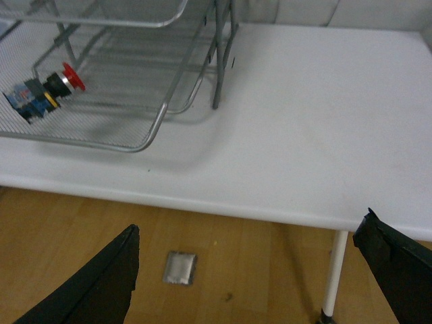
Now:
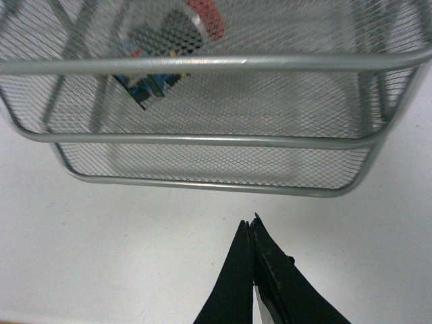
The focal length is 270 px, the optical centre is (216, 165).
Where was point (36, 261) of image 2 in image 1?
[13, 145]
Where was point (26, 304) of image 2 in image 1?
[1, 164]
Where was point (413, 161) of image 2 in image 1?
[232, 116]
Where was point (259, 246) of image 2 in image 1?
on the gripper
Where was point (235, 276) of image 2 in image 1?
on the gripper
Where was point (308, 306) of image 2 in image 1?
on the gripper
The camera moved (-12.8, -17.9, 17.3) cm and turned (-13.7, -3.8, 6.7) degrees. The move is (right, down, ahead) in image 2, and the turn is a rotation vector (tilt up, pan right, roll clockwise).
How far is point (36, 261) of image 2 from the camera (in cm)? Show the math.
In image 1: (13, 145)
Lens distortion: small
Without the rotation = (13, 145) rotated by (13.7, 3.8, -6.7) degrees = (29, 103)
Disparity in y = 103 - 261 = -158 px
Pixels from centre = 103 - 165 = -62 px
Depth = (focal length * move down - pixels from centre * move ahead) / disparity = (270 * (-17.9) - (-62) * 17.3) / (-158) = (-4833 - (-1072.6)) / (-158) = -3760.4 / (-158) = 23.8 cm
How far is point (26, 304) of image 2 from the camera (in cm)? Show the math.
In image 1: (1, 164)
Lens distortion: small
Without the rotation = (1, 164) rotated by (13.7, 3.8, -6.7) degrees = (23, 124)
Disparity in y = 124 - 304 = -180 px
Pixels from centre = 124 - 165 = -41 px
Depth = (focal length * move down - pixels from centre * move ahead) / disparity = (270 * (-17.9) - (-41) * 17.3) / (-180) = (-4833 - (-709.3)) / (-180) = -4123.7 / (-180) = 22.9 cm
